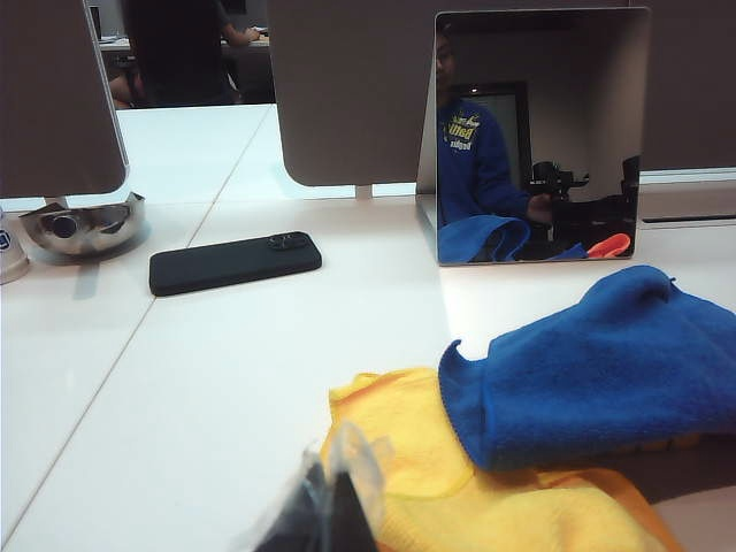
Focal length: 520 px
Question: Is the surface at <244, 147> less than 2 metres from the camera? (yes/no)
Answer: yes

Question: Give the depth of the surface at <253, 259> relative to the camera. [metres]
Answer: 0.523 metres or so.

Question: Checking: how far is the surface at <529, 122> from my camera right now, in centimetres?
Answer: It's about 50.1 centimetres away.

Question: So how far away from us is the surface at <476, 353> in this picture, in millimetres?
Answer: The depth is 393 millimetres.

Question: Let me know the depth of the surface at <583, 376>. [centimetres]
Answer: I'd say 27.5 centimetres.

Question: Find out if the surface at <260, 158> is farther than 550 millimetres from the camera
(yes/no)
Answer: yes

